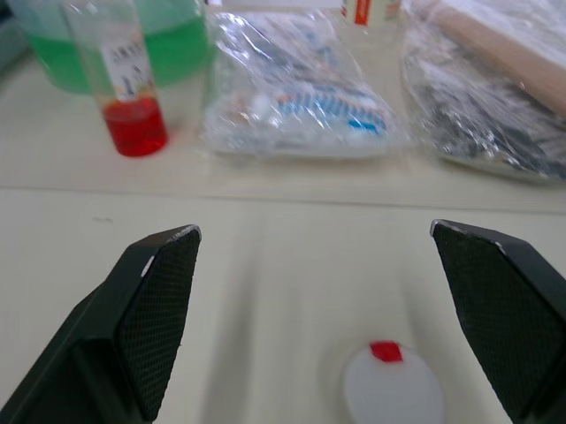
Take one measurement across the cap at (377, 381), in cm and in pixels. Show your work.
Real size ≈ 3.5 cm
Edge pixels: (340, 381), (439, 381)
Size in the image = 439 − 340 = 99 px
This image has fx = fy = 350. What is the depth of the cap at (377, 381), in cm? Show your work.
Depth = focal length × real size / size in the image = 350 × 3.5 / 99 = 12.4 cm
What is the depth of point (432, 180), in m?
0.214
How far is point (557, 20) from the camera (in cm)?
34.0
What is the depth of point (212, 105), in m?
0.209
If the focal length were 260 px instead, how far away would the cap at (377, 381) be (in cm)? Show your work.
Depth = focal length × real size / size in the image = 260 × 3.5 / 99 = 9.2 cm
